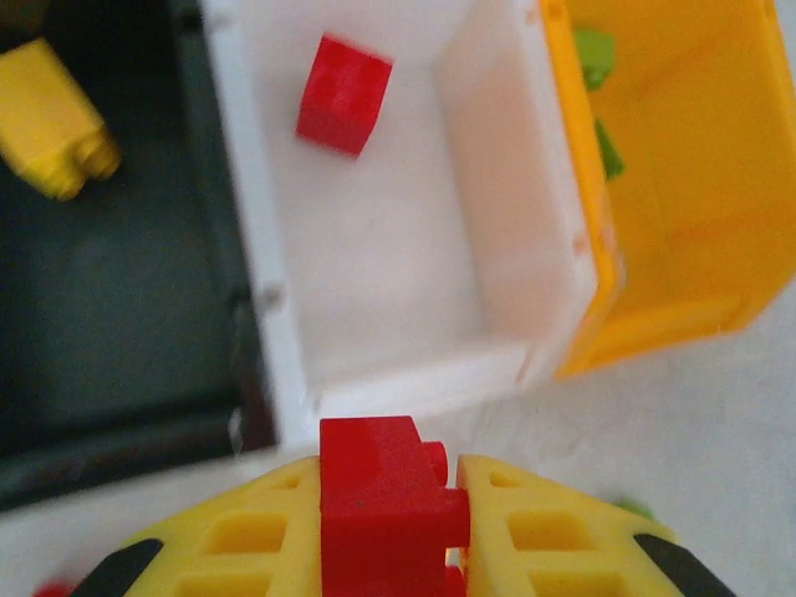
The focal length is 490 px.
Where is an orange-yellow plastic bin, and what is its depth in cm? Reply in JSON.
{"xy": [692, 233], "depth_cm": 26.5}
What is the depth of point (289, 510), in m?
0.070
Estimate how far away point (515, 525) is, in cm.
6.6
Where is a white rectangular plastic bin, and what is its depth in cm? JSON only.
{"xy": [424, 279], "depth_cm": 24.4}
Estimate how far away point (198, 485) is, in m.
0.212
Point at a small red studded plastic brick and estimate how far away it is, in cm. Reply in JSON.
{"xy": [346, 86], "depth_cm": 20.1}
